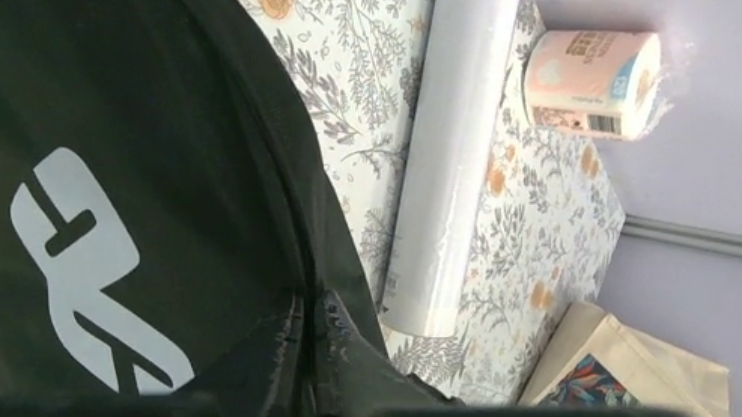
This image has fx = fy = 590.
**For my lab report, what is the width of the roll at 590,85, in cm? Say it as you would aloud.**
Thirteen centimetres

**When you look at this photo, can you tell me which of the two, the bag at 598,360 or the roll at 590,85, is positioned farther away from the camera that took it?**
The bag

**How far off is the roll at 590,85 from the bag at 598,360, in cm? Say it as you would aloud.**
Thirty-nine centimetres

